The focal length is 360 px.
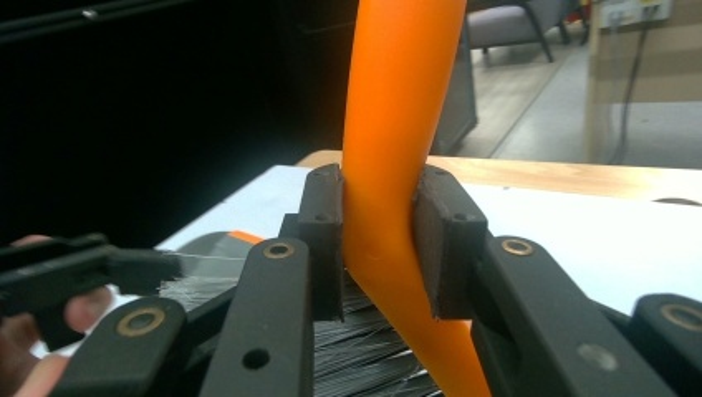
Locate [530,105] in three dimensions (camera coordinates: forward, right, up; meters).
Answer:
(2.258, 1.136, 0.588)

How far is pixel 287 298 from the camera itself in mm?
58

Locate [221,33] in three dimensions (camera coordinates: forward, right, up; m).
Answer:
(1.162, -0.419, 0.534)

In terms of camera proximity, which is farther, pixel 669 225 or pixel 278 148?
pixel 278 148

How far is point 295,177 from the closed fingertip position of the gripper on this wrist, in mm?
480

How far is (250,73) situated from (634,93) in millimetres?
1320

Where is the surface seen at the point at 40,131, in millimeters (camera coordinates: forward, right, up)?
(801, -694, 150)

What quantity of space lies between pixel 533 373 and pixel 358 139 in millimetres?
58

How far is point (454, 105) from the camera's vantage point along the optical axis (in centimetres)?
180.0

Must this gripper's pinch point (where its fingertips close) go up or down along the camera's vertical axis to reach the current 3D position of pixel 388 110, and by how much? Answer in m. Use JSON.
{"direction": "up", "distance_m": 0.027}

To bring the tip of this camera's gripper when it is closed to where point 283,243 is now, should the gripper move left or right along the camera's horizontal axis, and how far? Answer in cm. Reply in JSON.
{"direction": "left", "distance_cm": 2.2}

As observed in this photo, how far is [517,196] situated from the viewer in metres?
0.393

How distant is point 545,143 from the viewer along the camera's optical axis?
1.793m

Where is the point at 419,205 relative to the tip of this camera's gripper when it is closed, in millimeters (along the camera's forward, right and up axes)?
(-20, 9, 5)

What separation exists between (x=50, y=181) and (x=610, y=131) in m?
1.725

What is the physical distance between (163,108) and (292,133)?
55.0 cm

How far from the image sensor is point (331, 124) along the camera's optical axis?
1.536 metres

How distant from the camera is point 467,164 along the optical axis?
50.4 cm

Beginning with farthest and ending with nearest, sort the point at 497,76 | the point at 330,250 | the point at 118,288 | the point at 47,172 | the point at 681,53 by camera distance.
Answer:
the point at 497,76 > the point at 681,53 > the point at 47,172 > the point at 118,288 > the point at 330,250

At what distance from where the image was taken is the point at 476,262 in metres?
0.077

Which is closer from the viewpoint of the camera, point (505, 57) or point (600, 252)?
point (600, 252)

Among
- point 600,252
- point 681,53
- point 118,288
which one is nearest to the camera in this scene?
point 118,288

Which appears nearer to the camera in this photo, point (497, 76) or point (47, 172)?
point (47, 172)

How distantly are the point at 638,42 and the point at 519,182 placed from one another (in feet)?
3.638

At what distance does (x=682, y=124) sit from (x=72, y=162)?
71.18 inches

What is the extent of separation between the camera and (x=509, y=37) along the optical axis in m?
2.980

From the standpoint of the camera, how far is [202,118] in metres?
1.135
